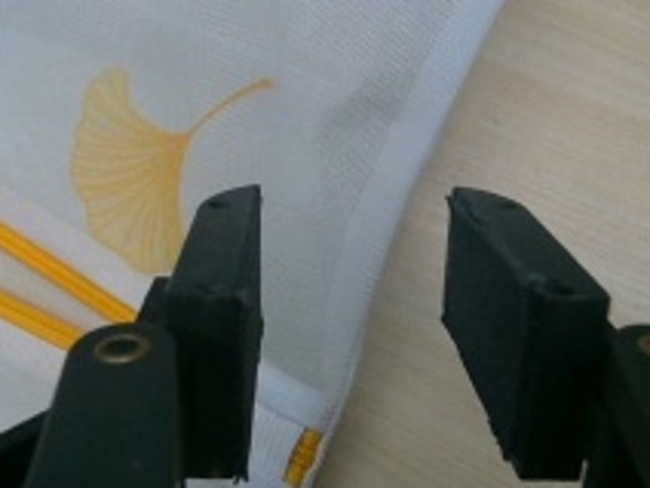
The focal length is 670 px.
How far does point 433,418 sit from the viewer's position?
0.530 feet

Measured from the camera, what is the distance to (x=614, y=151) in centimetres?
18.3

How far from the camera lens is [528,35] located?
19.3cm

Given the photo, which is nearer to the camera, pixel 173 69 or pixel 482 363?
pixel 482 363

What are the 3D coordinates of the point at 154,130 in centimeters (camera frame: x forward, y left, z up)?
(17.6, 4.6, 3.1)

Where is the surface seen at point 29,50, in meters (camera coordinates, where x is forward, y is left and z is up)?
(0.182, 0.084, 0.055)

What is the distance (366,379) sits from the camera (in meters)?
0.16

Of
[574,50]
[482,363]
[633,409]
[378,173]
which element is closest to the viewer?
[633,409]

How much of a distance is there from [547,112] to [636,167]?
0.03 m

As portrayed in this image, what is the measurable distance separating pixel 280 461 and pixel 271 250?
49 millimetres

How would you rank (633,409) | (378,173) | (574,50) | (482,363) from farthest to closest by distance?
1. (574,50)
2. (378,173)
3. (482,363)
4. (633,409)

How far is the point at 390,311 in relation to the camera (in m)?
0.17

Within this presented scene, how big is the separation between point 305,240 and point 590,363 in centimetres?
9.7

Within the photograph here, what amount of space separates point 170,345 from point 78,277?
107 mm

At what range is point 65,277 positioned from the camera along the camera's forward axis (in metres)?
0.17

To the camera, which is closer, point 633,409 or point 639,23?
point 633,409

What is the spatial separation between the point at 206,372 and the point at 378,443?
0.09 meters

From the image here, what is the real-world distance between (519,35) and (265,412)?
128 mm

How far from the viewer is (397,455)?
0.522 feet

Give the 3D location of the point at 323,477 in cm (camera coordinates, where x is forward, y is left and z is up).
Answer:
(15.7, 0.1, -5.4)

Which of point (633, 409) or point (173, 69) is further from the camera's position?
point (173, 69)

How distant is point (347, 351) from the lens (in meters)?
0.16

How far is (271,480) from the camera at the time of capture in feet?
0.49
